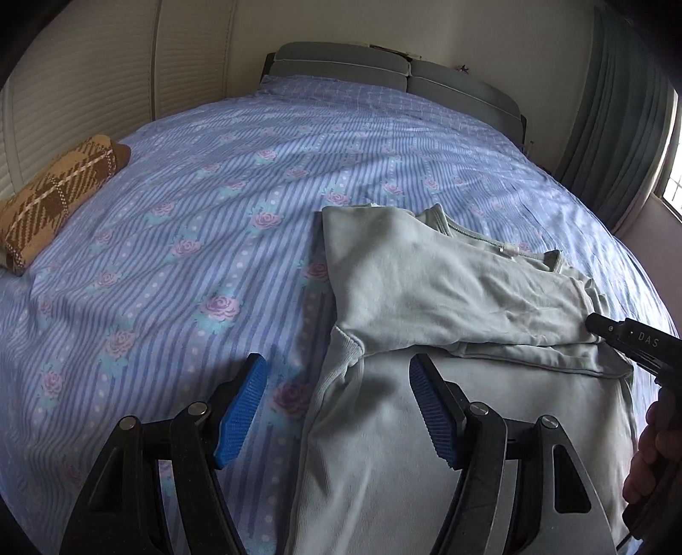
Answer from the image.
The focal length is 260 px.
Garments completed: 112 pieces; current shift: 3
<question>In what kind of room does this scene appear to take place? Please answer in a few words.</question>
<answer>A bedroom</answer>
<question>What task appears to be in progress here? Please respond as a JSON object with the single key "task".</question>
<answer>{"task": "folding a garment"}</answer>
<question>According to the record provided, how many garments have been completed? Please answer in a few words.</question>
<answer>112 pieces</answer>
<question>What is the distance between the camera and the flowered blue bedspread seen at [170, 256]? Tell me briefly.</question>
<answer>Close to 15.5 cm.</answer>
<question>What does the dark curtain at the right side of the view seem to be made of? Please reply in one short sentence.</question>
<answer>The curtain seems to be made of woven fabric.</answer>
